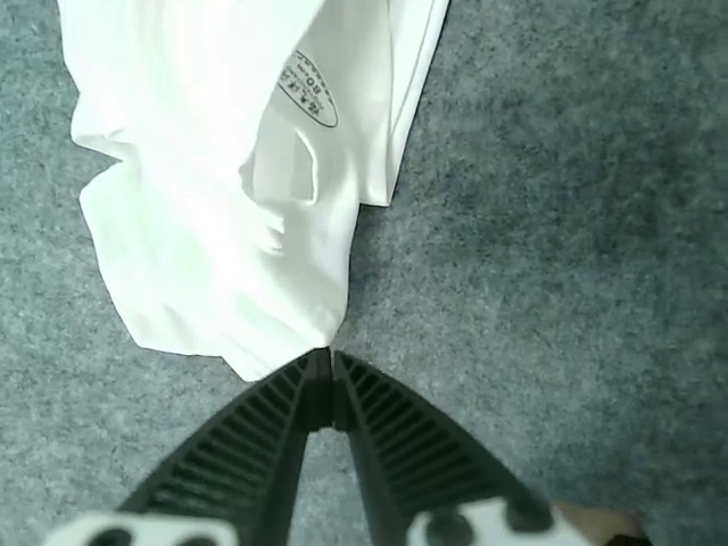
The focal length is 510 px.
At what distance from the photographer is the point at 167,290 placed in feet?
0.552

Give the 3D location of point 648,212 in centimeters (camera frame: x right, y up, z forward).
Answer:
(10.5, 2.3, 18.9)

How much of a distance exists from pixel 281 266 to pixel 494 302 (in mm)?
86

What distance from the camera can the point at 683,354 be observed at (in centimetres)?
19.5

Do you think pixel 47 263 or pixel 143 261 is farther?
pixel 47 263

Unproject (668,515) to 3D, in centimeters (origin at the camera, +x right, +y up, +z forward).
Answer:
(12.2, -9.6, 20.4)

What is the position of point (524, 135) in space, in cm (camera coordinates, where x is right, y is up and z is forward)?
(6.0, 5.1, 19.1)

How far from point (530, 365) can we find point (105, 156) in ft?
0.632

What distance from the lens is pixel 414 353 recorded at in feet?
0.678

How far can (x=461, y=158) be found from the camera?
0.640 ft

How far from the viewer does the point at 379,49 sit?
0.611 feet

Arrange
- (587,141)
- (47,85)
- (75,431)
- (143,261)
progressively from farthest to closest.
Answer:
(75,431) > (47,85) > (587,141) > (143,261)

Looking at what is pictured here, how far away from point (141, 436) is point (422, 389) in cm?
12.8

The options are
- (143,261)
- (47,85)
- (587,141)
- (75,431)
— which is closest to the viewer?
(143,261)

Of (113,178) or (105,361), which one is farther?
(105,361)

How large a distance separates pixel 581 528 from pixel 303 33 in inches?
8.38

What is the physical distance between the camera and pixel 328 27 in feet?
0.616

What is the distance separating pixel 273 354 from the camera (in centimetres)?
16.9

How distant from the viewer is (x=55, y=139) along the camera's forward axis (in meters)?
0.216

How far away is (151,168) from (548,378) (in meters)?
0.161

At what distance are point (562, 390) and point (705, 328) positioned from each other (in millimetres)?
57

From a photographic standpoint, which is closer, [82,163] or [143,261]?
[143,261]

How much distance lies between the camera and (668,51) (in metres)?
0.181
